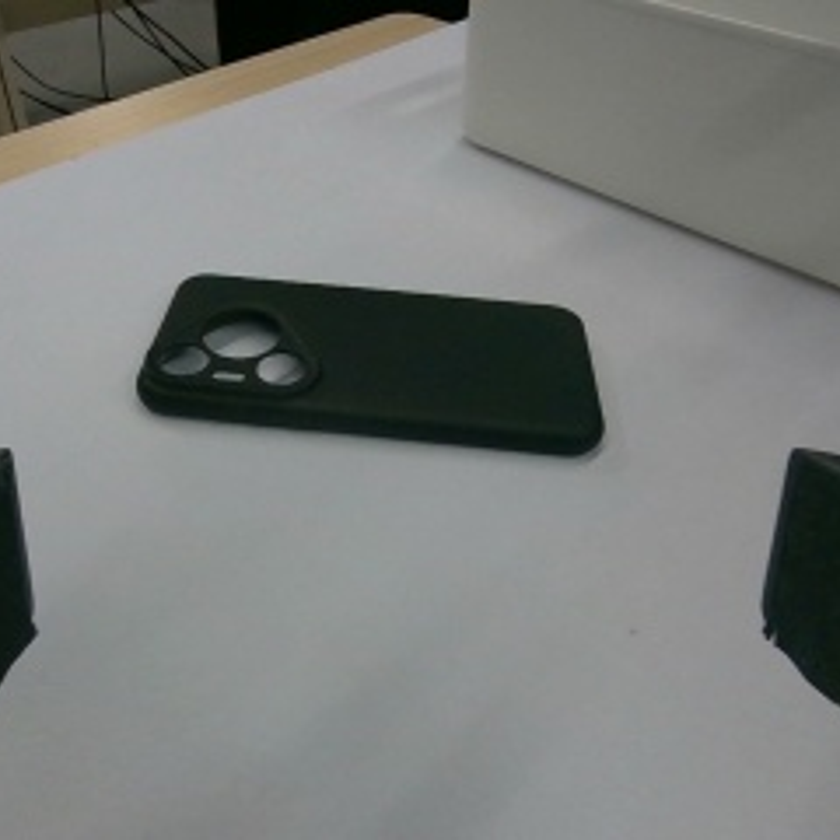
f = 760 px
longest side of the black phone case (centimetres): 16.5
